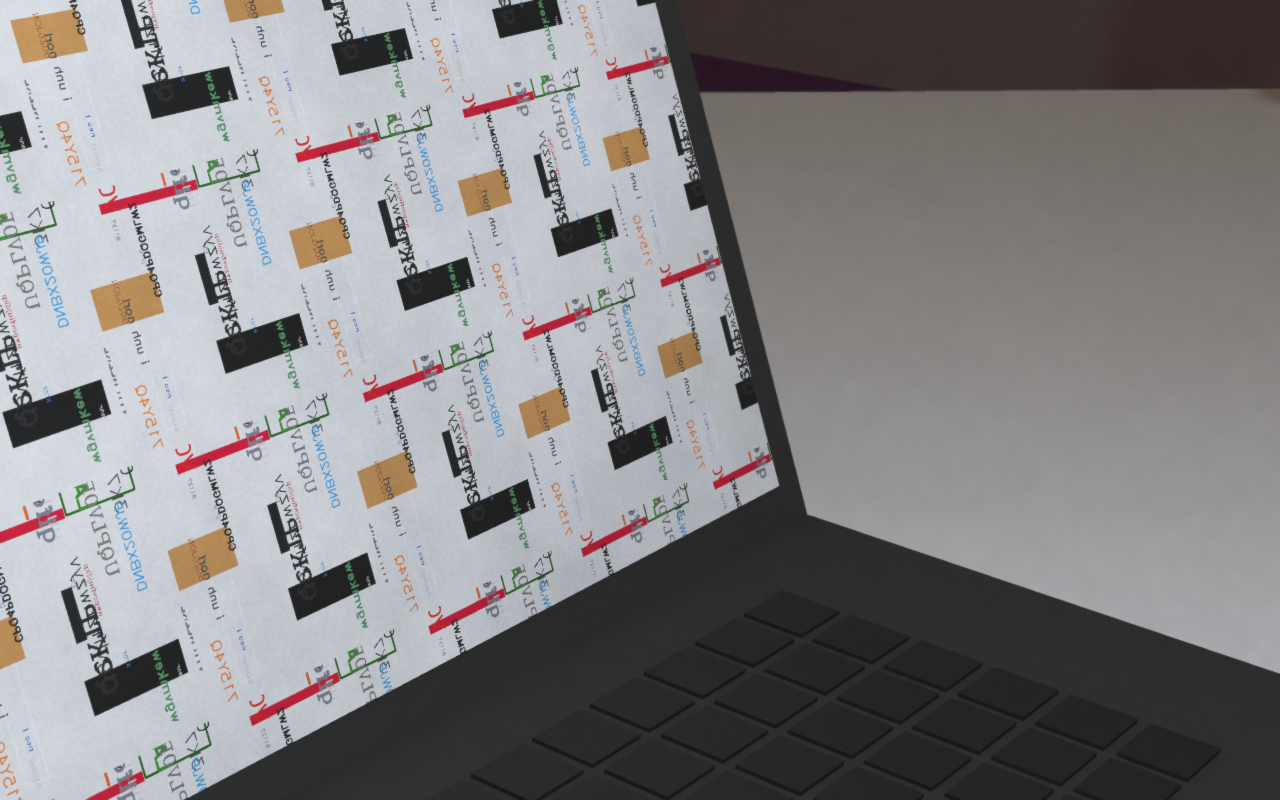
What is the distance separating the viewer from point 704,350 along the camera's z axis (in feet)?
1.85

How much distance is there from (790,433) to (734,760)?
20.9 centimetres

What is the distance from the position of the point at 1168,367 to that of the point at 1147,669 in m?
0.23

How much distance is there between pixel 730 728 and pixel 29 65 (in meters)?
0.19

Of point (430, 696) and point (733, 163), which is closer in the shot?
point (430, 696)

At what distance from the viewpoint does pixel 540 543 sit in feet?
1.68

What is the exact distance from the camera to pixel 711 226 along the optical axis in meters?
0.57

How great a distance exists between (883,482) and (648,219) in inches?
4.97

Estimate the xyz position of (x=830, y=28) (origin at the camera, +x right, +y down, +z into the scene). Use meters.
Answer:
(0.315, -0.615, 3.793)

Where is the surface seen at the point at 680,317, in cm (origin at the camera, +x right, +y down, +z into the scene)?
(1.0, -2.0, 55.7)

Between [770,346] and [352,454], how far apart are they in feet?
0.93

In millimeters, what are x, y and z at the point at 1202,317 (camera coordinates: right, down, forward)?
(191, -28, 779)

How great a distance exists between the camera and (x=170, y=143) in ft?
1.46

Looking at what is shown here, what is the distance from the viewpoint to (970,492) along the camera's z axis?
0.63m

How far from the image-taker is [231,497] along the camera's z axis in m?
0.45

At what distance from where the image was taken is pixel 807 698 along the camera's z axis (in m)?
0.49

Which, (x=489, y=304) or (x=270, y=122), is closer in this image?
(x=270, y=122)

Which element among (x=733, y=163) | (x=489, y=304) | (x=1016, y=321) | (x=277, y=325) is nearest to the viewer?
(x=277, y=325)

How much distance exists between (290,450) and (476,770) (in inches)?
2.93

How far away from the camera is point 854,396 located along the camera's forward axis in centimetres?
69.7

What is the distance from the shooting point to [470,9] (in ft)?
1.68

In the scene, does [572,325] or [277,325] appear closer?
[277,325]

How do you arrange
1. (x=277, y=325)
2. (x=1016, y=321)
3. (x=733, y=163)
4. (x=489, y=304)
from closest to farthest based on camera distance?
(x=277, y=325), (x=489, y=304), (x=1016, y=321), (x=733, y=163)
